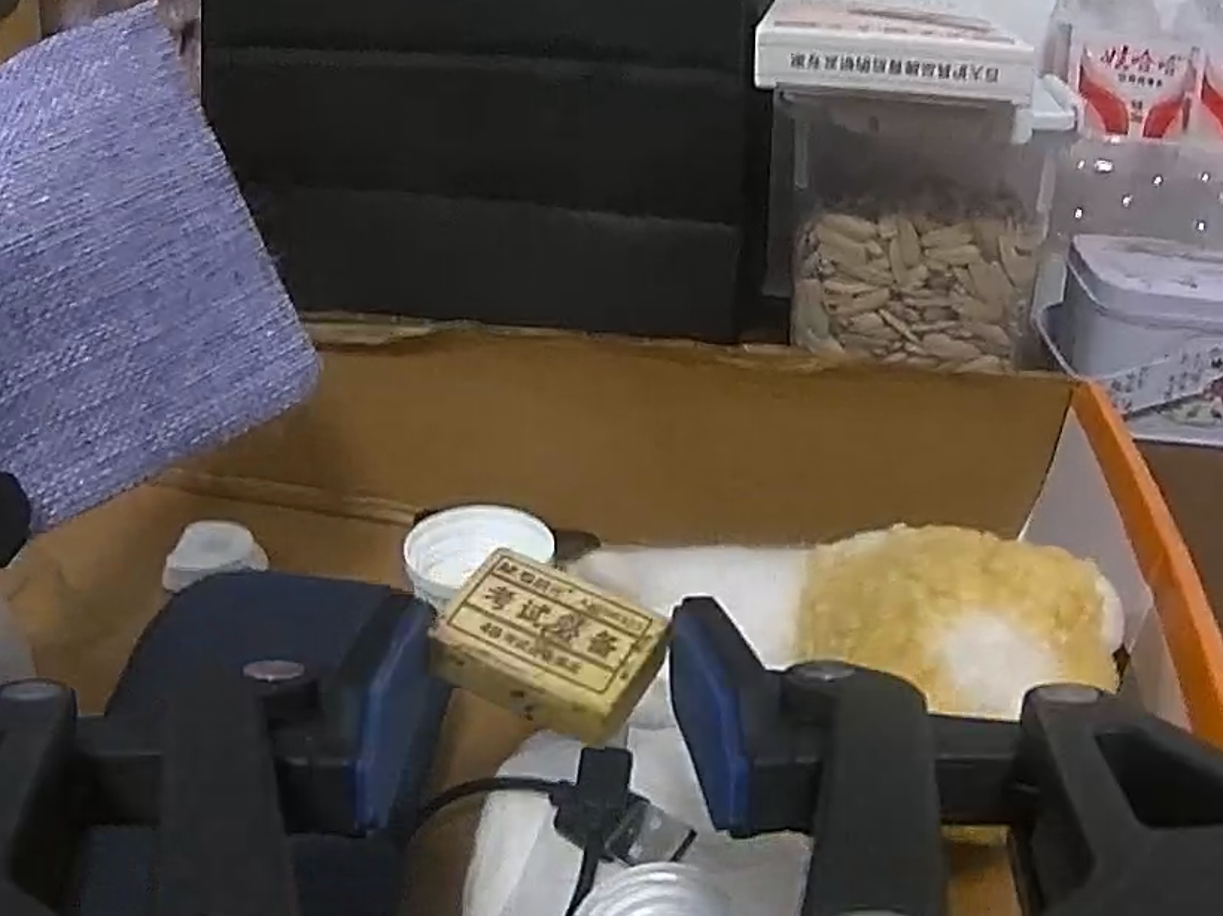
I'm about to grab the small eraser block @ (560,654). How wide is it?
0.8 inches, roughly.

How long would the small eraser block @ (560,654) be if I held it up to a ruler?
Somewhere around 1.1 inches.

